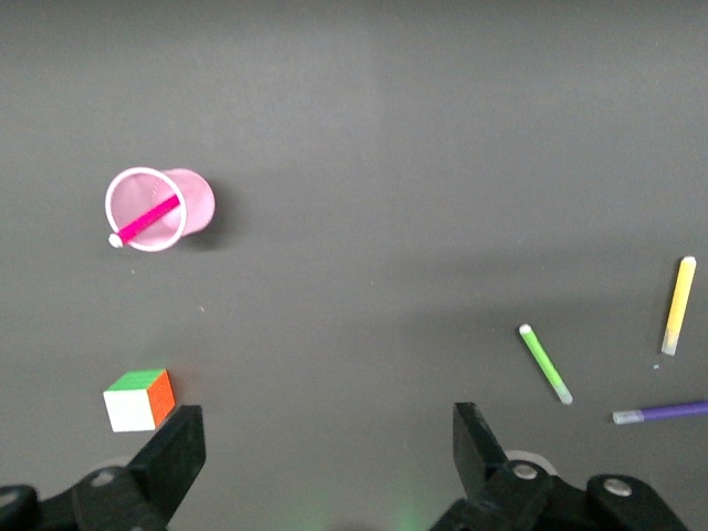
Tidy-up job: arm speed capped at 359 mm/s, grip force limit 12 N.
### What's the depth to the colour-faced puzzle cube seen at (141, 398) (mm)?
569mm.

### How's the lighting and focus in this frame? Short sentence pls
Lighting is soft and a bit dim, and the objects look reasonably sharp.

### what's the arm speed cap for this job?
359 mm/s

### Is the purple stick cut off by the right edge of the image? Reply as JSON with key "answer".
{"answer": "yes"}

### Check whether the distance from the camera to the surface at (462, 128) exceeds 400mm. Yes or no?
Yes.

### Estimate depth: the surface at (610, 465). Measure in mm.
628mm.

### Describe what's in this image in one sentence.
A gripper's black fingers reach in over a grey surface holding a pink cup on its side with a pink stick in it, a cube with green, white and orange faces, and yellow, green and purple marker-like sticks.

